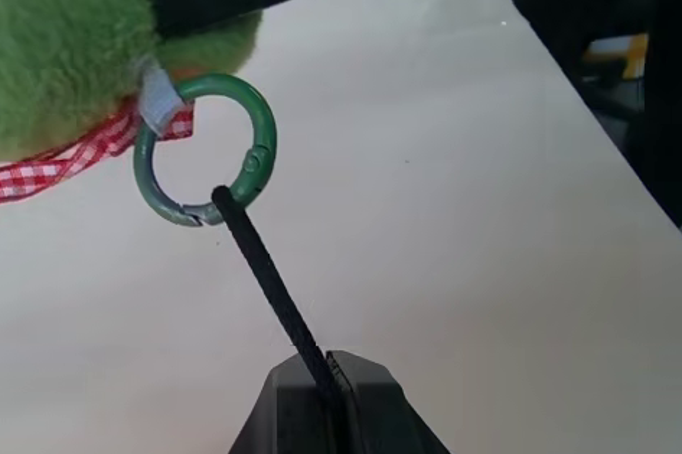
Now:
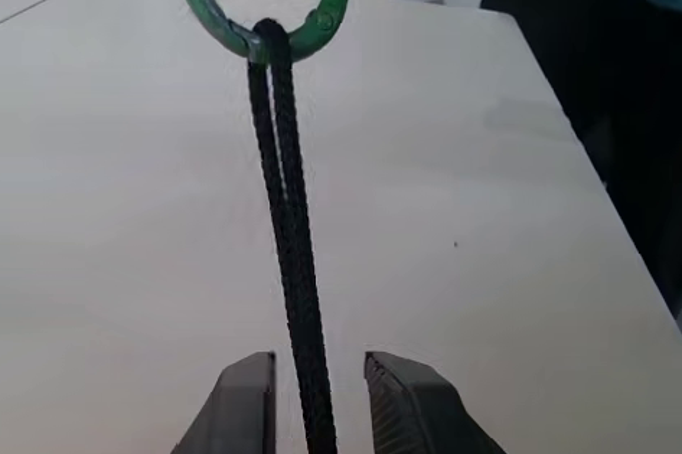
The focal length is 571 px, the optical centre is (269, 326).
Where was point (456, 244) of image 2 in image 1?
[426, 143]
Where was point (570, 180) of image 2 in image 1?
[531, 44]
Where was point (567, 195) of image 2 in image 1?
[530, 60]
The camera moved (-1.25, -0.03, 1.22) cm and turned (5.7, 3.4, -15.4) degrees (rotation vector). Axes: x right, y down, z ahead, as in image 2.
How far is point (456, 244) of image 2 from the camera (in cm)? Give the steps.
In image 1: (426, 143)
Lens distortion: small
Without the rotation = (426, 143) rotated by (-5.7, -3.4, 15.4) degrees = (421, 247)
Shift in x = 421 - 456 = -35 px
Pixels from centre = 421 - 269 = 152 px
Depth = (focal length * move right - pixels from centre * move ahead) / shift = (571 * (-1.25) - 152 * 1.22) / (-35) = (-713.75 - 185.44) / (-35) = -899.19 / (-35) = 25.7 cm
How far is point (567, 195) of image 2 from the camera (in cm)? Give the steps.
In image 1: (530, 60)
Lens distortion: small
Without the rotation = (530, 60) rotated by (-5.7, -3.4, 15.4) degrees = (532, 200)
Shift in x = 532 - 567 = -35 px
Pixels from centre = 532 - 269 = 263 px
Depth = (focal length * move right - pixels from centre * move ahead) / shift = (571 * (-1.25) - 263 * 1.22) / (-35) = (-713.75 - 320.86) / (-35) = -1034.61 / (-35) = 29.6 cm
